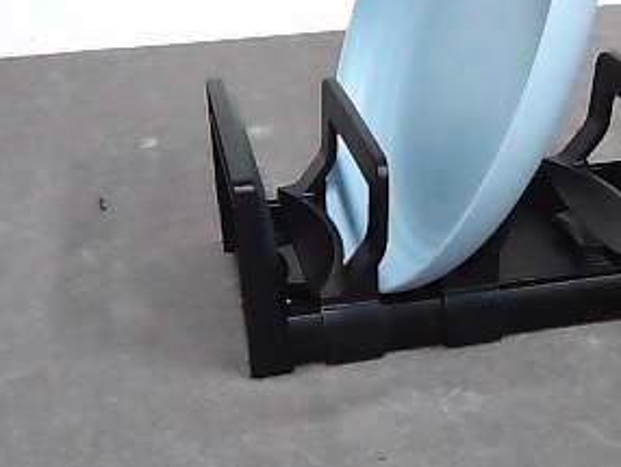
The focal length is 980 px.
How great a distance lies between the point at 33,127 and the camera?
609 mm

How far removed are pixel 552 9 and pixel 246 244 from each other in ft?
0.419

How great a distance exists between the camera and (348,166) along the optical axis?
42.2 centimetres

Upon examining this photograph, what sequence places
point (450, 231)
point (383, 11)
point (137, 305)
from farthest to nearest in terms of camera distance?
1. point (383, 11)
2. point (137, 305)
3. point (450, 231)

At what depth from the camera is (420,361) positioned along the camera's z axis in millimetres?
369

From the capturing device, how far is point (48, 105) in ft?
2.097

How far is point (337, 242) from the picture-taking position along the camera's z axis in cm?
38.7

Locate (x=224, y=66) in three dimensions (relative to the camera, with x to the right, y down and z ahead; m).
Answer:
(-0.058, -0.114, 0.695)

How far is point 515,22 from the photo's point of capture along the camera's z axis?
37.3 cm

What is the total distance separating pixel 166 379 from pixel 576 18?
19.1cm

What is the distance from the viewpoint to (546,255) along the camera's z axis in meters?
0.427

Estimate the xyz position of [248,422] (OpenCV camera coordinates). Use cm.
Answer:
(-2.2, 6.6, 34.1)

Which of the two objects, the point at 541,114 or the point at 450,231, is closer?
the point at 541,114

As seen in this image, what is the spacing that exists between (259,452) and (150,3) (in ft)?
1.601

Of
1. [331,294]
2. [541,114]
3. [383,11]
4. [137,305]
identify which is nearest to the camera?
[541,114]

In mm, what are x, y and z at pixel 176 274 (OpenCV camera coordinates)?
(-59, 18, 437)

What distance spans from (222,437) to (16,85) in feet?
1.360

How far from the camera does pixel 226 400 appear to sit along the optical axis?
35.2cm

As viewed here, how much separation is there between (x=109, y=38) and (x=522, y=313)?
465 mm

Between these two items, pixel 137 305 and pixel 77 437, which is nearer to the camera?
pixel 77 437

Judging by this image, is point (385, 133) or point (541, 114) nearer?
point (541, 114)

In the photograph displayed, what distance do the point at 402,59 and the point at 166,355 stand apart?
6.63 inches

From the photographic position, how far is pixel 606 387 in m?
0.349
